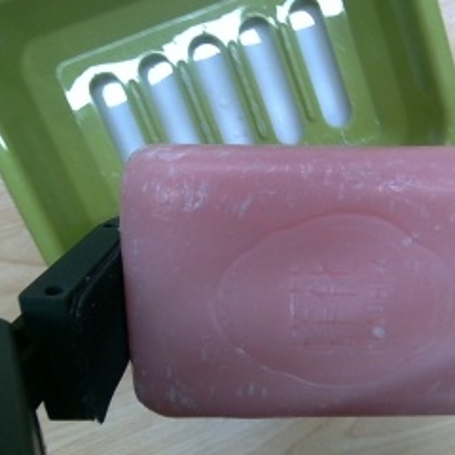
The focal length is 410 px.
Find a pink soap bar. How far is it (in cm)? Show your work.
Location: (332, 264)
Edges: (335, 148), (335, 414)
Size in the image = 414 - 148 = 266 px
True size ~ 4.8 cm
Distance from the camera = focal length * true size / size in the image = 410 * 4.8 / 266 = 7.4 cm
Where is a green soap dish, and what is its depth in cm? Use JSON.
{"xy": [90, 78], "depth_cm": 13.4}
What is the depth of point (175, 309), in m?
0.071
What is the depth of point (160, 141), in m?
0.142
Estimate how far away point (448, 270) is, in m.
0.070
